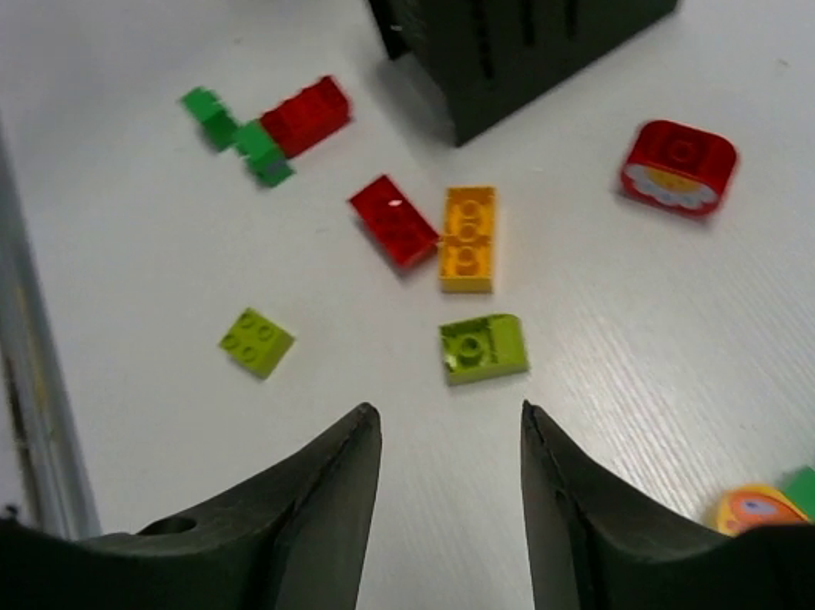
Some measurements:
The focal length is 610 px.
<question>From this camera angle, which side of the lime brick @ (256, 342) should you avoid searching to find the orange-yellow brick @ (466, 242): right or left?</question>
<answer>left</answer>
<question>After swapping the positions of the lime brick @ (256, 342) and the orange-yellow brick @ (466, 242) in an editor, which side of the orange-yellow brick @ (466, 242) is the lime brick @ (256, 342) on, left or right?</question>
<answer>right</answer>
<question>A scanner reads this picture one horizontal line at a time, beginning with the top line. Which of the orange-yellow brick @ (466, 242) or the lime brick @ (256, 342) does it reach first?</question>
<answer>the orange-yellow brick</answer>
<question>If a horizontal line swept up the image from its bottom edge, which would it touch first, the orange-yellow brick @ (466, 242) or the lime brick @ (256, 342)?</question>
<answer>the lime brick</answer>
